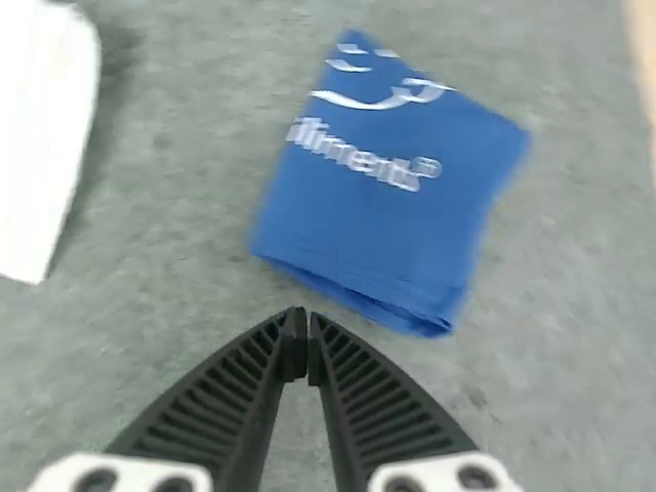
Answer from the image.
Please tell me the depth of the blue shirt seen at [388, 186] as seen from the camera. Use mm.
Roughly 281 mm from the viewpoint.
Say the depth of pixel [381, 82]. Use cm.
Around 28.8 cm.
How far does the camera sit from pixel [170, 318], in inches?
Depth: 10.8 in.
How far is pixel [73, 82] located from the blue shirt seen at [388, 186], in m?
That's roughly 0.186 m.
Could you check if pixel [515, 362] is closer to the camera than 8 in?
no
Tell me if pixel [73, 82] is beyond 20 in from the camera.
no
